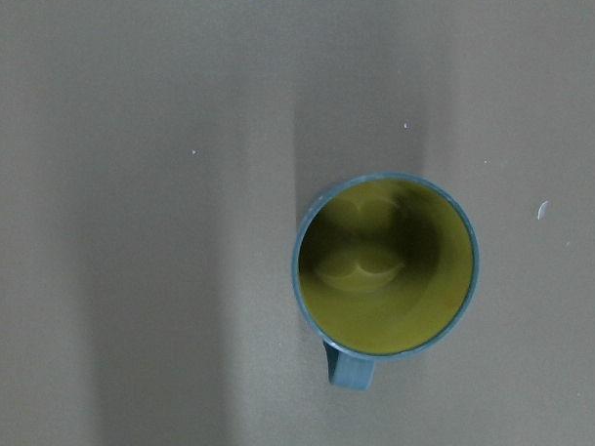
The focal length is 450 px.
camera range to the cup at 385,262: 0.295 m.
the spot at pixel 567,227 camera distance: 0.294 m.
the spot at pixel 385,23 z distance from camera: 0.280 m.
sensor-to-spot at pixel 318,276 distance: 0.294 m.
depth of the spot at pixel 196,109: 0.285 m.
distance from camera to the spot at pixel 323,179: 0.290 m.
